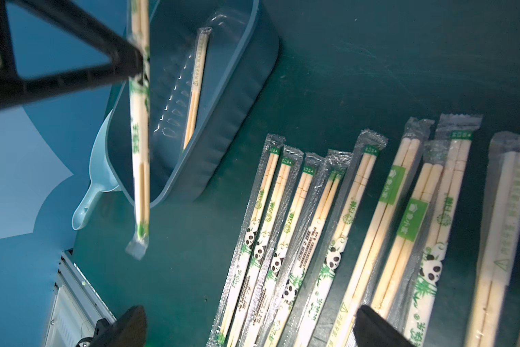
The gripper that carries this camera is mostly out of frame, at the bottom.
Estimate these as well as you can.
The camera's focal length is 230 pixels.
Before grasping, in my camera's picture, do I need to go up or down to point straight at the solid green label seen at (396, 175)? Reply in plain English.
Up, in the camera frame.

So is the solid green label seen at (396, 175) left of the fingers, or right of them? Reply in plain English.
Should be right.

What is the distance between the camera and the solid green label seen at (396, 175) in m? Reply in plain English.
Its depth is about 0.173 meters.

